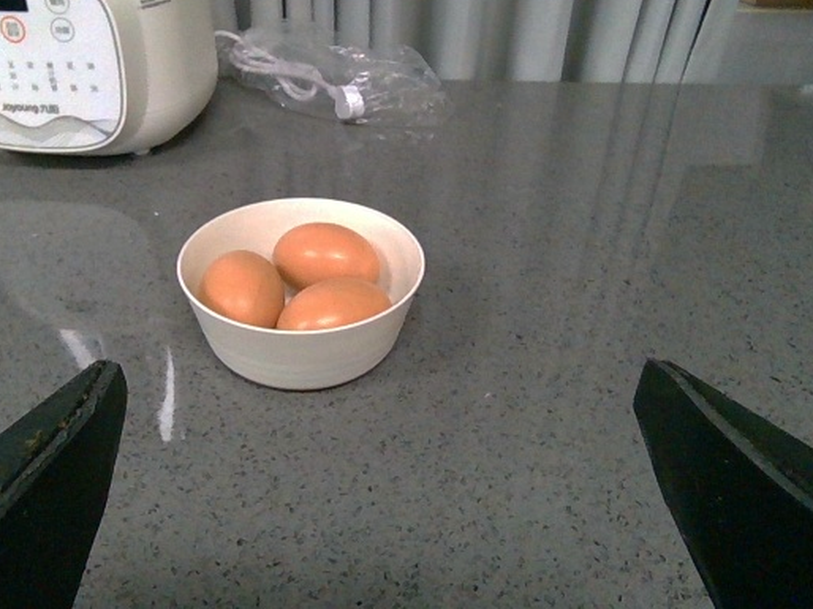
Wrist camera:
Exceeds 60 mm in width: the white bowl?
A. Yes
B. No
-> A. Yes
Looking at this photo, what's the depth of the white bowl?
A. 152 mm
B. 487 mm
C. 272 mm
-> C. 272 mm
Depth of the egg near (241,288) from the viewer?
A. 68 mm
B. 617 mm
C. 296 mm
D. 142 mm
-> C. 296 mm
